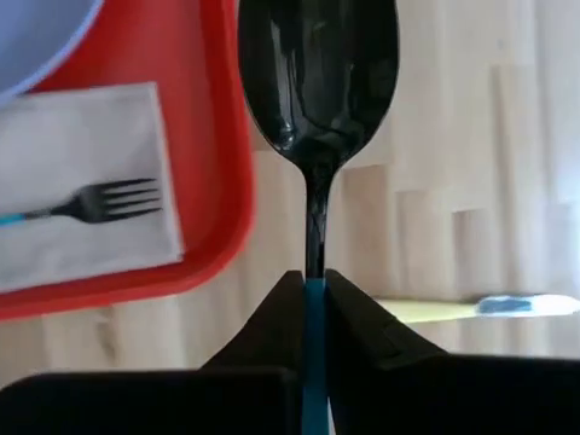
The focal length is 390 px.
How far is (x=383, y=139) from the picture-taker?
1.005 feet

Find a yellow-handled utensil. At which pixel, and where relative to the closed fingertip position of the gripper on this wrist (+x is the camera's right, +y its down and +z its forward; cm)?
[445, 309], offset (12.2, 5.7, 21.7)

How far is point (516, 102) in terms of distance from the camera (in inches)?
13.01

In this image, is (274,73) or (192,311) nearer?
(274,73)

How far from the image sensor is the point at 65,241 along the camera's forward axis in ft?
0.815

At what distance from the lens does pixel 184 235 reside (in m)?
0.272

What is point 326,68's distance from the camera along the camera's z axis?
96mm

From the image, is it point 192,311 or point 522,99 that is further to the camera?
point 522,99

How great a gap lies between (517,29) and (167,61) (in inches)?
11.05

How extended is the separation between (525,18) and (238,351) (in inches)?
14.91

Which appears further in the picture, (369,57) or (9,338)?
(9,338)

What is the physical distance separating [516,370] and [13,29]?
312mm

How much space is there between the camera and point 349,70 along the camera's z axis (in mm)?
95

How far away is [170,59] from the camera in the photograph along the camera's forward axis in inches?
10.40

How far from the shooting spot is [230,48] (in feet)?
0.840

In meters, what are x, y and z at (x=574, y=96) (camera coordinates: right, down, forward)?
(0.242, -0.104, 0.343)

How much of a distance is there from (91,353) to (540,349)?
1.223ft

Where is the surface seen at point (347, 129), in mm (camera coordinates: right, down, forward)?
(14, -22, 99)
